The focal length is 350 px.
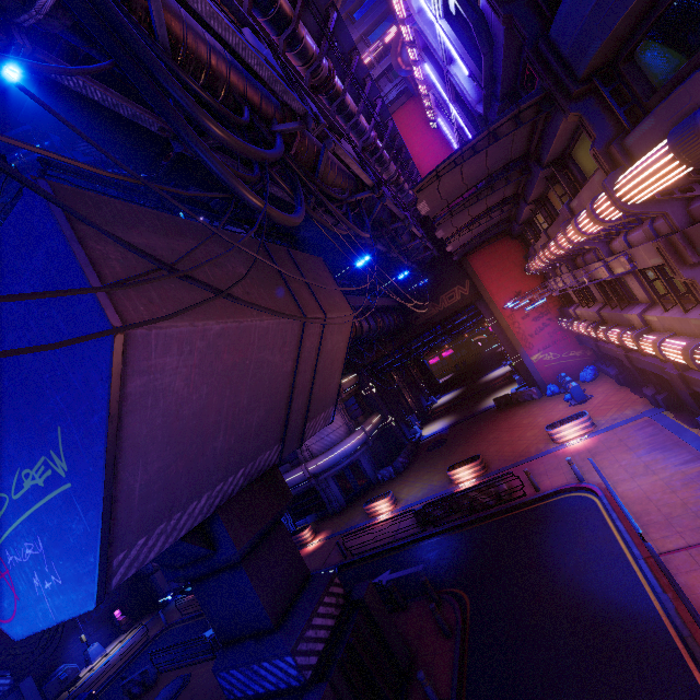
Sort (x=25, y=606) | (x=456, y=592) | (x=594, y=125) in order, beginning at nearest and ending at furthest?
(x=25, y=606), (x=594, y=125), (x=456, y=592)

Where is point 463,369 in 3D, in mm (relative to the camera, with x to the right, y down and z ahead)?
(21327, 3606, 65938)

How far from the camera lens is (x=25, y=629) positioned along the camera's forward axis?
6.93m

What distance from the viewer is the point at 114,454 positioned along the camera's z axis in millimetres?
5527

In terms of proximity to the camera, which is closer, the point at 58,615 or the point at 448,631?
the point at 58,615

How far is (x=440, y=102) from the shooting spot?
66.3ft

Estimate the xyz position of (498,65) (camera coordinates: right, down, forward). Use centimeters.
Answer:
(484, -930, 1142)

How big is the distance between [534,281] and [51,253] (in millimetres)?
28591

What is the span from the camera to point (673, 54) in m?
6.67

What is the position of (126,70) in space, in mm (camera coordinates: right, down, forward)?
(-2636, -3294, 4125)

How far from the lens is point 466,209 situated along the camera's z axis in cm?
1611

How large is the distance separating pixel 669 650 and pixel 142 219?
14.5 metres

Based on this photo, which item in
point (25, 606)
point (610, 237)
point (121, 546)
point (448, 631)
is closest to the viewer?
point (121, 546)

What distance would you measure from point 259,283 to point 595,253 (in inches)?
519

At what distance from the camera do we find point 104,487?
18.1 feet

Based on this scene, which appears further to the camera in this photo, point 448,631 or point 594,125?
point 448,631

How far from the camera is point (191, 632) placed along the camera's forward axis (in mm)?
22375

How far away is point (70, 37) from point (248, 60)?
2468 mm

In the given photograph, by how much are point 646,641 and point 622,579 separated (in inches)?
76.8

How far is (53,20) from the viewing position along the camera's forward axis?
14.1ft

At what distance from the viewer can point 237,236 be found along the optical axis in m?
9.58

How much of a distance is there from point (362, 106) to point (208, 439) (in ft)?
45.0

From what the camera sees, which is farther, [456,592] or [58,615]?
[456,592]
